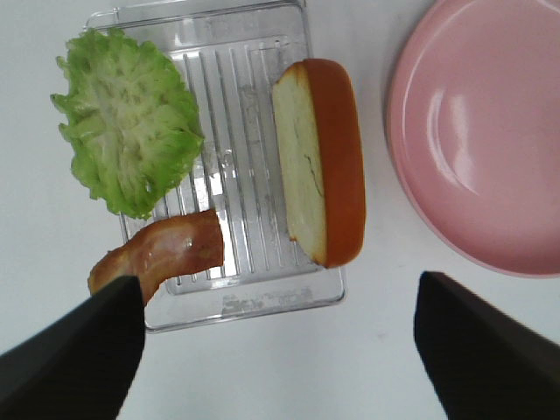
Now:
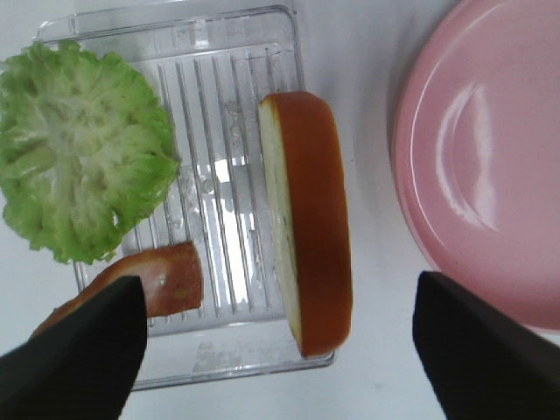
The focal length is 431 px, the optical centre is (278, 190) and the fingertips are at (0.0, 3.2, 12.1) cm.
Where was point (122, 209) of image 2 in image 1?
[154, 178]
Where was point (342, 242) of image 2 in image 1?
[359, 176]
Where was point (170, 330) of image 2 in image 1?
[196, 287]
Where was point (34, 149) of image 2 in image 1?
[90, 116]
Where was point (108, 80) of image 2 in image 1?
[144, 64]
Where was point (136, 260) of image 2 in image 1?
[166, 224]
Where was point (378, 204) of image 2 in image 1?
[376, 178]
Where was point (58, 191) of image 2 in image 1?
[107, 154]
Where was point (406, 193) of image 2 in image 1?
[400, 161]
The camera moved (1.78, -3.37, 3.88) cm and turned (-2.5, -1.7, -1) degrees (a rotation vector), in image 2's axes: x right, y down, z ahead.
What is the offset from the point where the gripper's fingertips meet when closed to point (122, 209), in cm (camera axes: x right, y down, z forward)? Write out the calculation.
In image 1: (154, 178)
Lens distortion: small
Without the rotation = (154, 178) rotated by (2.5, 1.7, 1) degrees = (168, 157)
Disparity in y = 157 − 209 = -52 px
Pixels from centre = 157 − 190 = -33 px
Depth = (focal length × move down − pixels from centre × move ahead) / disparity = (431 × (-3.37) − (-33) × 3.88) / (-52) = (-1452.47 − (-128.04)) / (-52) = -1324.43 / (-52) = 25.5 cm
Right of the camera = (x − centre x) × depth / focal length = (122 − 278) × 25.5 / 431 = -9.2 cm
Down from the camera = (y − centre y) × depth / focal length = (209 − 190) × 25.5 / 431 = 1.1 cm
From the fingertips = (right, down, depth) − fingertips = (-9.2, 1.1, 25.5) − (0.0, 3.2, 12.1) = (-9.2, -2.1, 13.4) cm
Between the fingers? no
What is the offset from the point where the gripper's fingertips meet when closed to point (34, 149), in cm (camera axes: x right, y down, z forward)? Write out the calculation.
In image 1: (90, 116)
Lens distortion: small
Without the rotation = (90, 116) rotated by (2.5, 1.7, 1) degrees = (105, 94)
Disparity in x = 105 − 34 = 71 px
Pixels from centre = 105 − 278 = -173 px
Depth = (focal length × move right − pixels from centre × move ahead) / disparity = (431 × 1.78 − (-173) × 3.88) / 71 = (767.18 − (-671.24)) / 71 = 1438.42 / 71 = 20.3 cm
Right of the camera = (x − centre x) × depth / focal length = (34 − 278) × 20.3 / 431 = -11.5 cm
Down from the camera = (y − centre y) × depth / focal length = (149 − 190) × 20.3 / 431 = -1.9 cm
From the fingertips = (right, down, depth) − fingertips = (-11.5, -1.9, 20.3) − (0.0, 3.2, 12.1) = (-11.5, -5.1, 8.2) cm
Between the fingers? no
